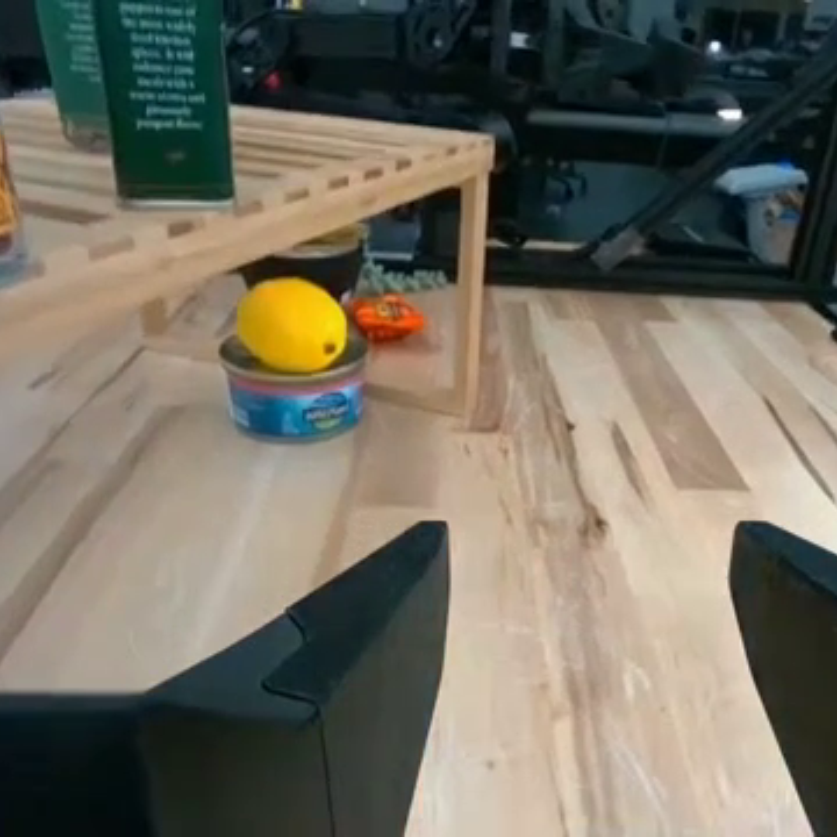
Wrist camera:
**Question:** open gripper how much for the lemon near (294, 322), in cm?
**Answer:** 5.9 centimetres

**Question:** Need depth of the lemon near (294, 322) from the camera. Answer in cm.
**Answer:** 40.6 centimetres

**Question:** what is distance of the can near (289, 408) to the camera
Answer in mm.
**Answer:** 422 millimetres

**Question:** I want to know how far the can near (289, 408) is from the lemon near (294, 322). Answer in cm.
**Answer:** 4.9 centimetres

